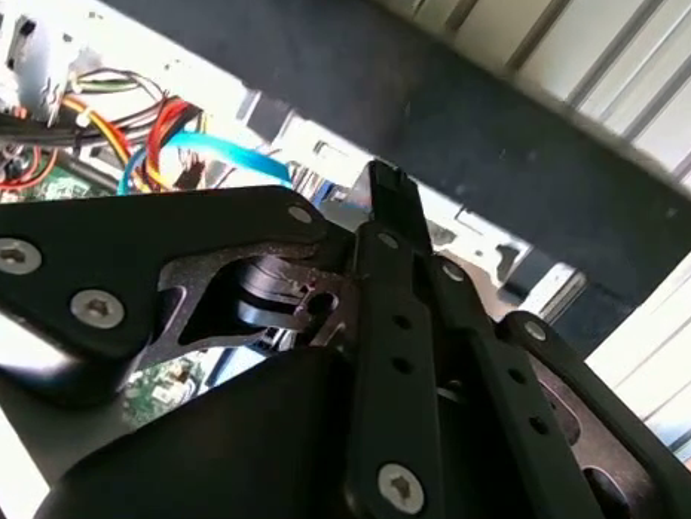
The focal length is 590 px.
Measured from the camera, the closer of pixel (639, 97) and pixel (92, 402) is pixel (92, 402).
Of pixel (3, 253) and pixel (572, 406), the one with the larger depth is pixel (572, 406).
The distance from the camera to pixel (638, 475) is 0.098 m.
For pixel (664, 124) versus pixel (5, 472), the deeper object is pixel (664, 124).
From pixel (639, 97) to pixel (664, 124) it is 0.023 m.
